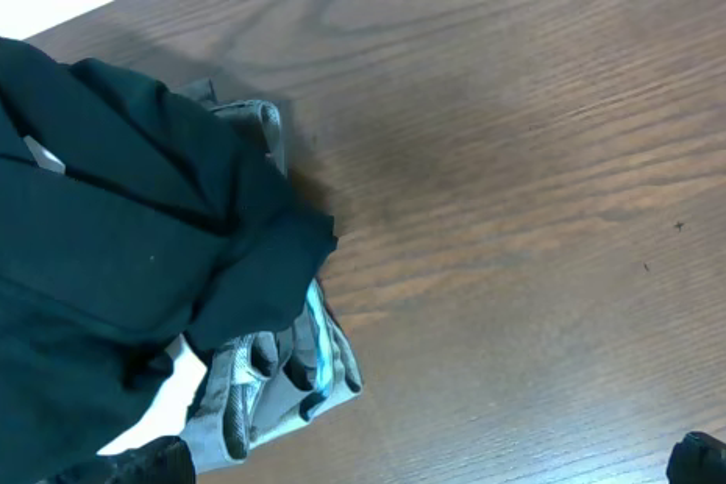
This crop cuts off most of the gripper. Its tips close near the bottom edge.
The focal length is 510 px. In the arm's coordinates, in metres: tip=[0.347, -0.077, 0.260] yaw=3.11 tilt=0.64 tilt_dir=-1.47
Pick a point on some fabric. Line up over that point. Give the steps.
Fabric: at (97, 259)
Where the gripper would land: (468, 398)
Gap right in the image: about -0.174 m
Gap up in the image: about 0.069 m
Image right, in the arm's axes = (cos(yaw), sin(yaw)) = (cos(3.11), sin(3.11)) = (-1.000, 0.032)
Image up, in the arm's axes = (-sin(yaw), cos(yaw)) = (-0.032, -1.000)
Move = gap right * image right + gap up * image up = -0.174 * (-1.000, 0.032) + 0.069 * (-0.032, -1.000) = (0.172, -0.075) m
New position = tip + move = (0.347, -0.077) + (0.172, -0.075) = (0.519, -0.152) m
Distance to move = sqrt(0.172^2 + (-0.075)^2) = 0.188 m
Lined up before moving (within 0.02 m)? 0.188 >= 0.02, so no
